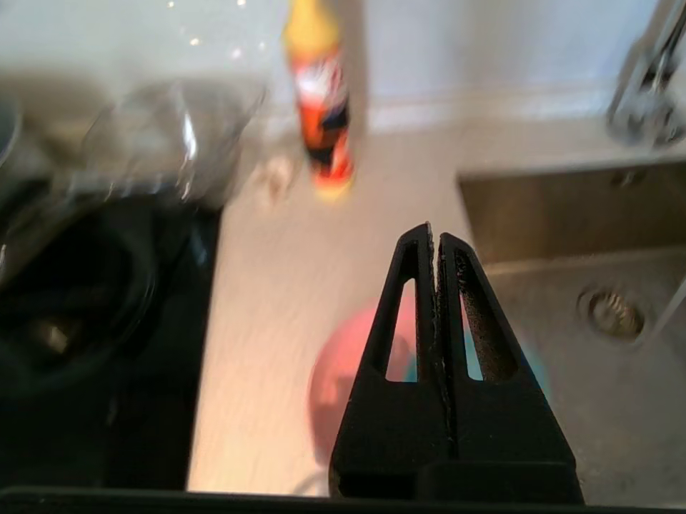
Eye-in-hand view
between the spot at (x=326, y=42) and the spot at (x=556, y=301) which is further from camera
The spot at (x=556, y=301).
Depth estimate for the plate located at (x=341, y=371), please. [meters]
0.424 m.
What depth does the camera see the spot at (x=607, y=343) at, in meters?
0.639 m.
